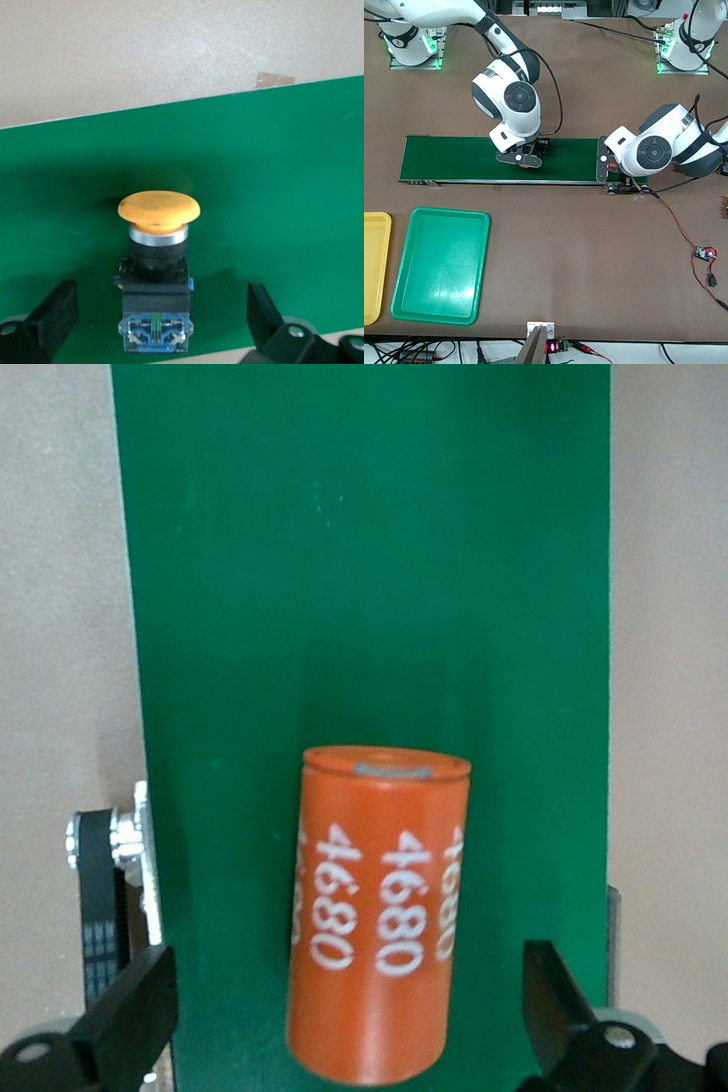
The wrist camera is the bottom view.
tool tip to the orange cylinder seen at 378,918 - 1.1 in
